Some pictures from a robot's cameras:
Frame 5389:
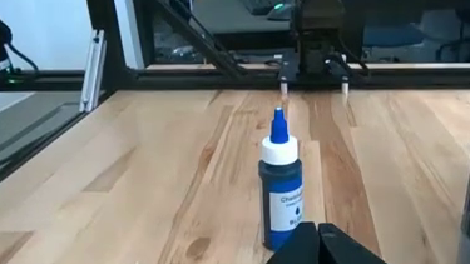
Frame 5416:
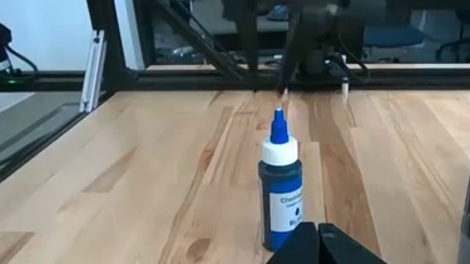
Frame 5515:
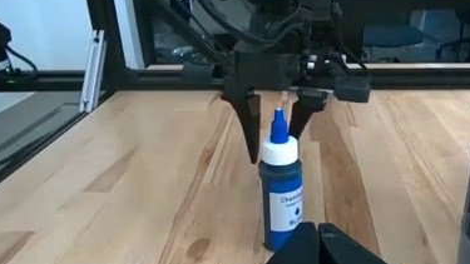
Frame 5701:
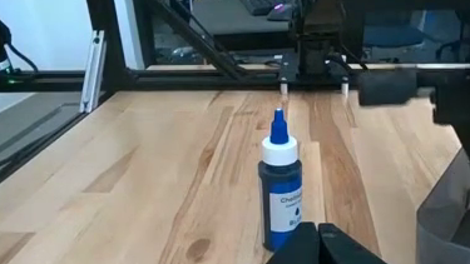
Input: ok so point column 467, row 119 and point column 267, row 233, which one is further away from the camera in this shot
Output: point column 267, row 233
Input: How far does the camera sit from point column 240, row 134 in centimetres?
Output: 56.8
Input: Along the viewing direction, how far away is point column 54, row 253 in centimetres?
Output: 35.8
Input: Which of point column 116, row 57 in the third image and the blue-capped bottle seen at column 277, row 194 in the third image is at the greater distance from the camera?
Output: point column 116, row 57 in the third image
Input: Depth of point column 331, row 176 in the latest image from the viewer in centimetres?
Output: 44.3
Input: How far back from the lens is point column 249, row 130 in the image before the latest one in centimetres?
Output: 41.2
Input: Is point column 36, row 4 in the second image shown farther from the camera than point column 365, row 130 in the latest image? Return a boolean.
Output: true
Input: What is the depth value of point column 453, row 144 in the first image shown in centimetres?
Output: 49.2
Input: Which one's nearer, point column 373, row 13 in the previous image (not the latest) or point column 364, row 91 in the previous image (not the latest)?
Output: point column 364, row 91 in the previous image (not the latest)
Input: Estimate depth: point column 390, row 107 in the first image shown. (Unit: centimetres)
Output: 62.7
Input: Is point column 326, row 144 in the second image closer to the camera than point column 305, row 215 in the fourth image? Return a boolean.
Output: false
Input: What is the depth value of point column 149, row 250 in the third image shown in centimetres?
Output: 35.0
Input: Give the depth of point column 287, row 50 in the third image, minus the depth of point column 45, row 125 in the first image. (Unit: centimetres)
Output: -30.2
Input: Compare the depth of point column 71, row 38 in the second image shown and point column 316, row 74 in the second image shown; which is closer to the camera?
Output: point column 316, row 74 in the second image shown
